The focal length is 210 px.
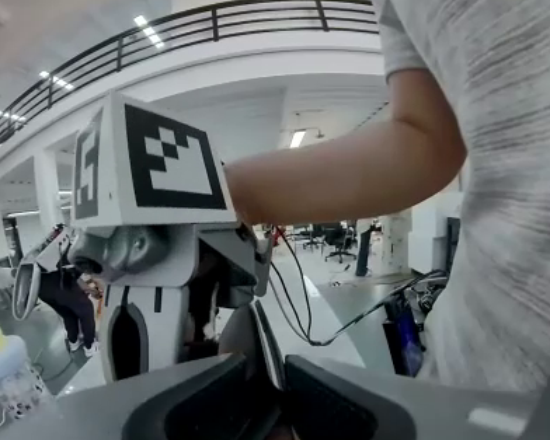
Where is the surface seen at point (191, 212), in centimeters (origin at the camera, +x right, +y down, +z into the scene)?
(-3.9, -0.4, 9.5)

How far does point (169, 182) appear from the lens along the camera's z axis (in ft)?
0.293

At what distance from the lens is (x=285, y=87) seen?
7.884 ft

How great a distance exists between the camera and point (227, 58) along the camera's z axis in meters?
1.997

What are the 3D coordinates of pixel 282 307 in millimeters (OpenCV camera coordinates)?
(25, 264, 602)

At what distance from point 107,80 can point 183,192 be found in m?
3.103

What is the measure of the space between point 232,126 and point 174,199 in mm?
4288

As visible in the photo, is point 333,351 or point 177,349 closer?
point 177,349

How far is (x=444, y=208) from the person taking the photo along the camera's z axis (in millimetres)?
2225

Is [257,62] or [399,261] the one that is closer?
[257,62]

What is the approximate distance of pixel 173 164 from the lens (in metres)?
0.094

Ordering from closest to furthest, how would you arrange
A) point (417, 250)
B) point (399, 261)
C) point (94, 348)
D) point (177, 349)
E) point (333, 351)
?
point (177, 349), point (333, 351), point (94, 348), point (417, 250), point (399, 261)

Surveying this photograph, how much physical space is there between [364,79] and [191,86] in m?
1.946

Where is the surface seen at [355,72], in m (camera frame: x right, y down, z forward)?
(0.909, -1.697, 2.130)

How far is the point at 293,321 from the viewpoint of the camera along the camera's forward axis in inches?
21.58

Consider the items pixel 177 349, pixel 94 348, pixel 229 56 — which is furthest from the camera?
pixel 229 56

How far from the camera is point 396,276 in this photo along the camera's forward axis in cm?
284.8

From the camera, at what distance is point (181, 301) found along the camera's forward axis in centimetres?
8.9

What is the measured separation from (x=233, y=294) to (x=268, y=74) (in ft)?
8.197

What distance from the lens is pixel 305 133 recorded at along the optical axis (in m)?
4.002

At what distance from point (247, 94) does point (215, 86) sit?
0.883 m

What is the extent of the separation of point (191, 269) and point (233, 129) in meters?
4.432
